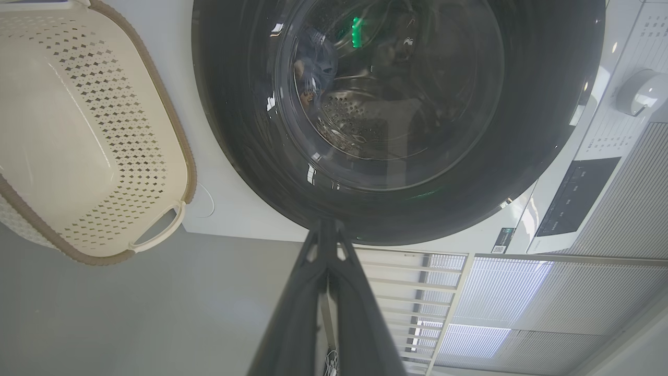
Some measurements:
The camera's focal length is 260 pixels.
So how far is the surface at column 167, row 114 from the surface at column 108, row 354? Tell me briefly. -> 41.3 centimetres
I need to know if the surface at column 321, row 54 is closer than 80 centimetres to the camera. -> Yes
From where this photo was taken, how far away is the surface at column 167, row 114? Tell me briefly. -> Roughly 37.8 centimetres from the viewpoint.
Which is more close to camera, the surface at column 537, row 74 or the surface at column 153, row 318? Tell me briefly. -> I'd say the surface at column 537, row 74.
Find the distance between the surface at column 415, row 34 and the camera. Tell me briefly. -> Maybe 30.1 centimetres.
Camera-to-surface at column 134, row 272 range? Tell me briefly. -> Approximately 45.3 centimetres.
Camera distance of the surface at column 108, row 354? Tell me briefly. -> That's 40.2 centimetres.
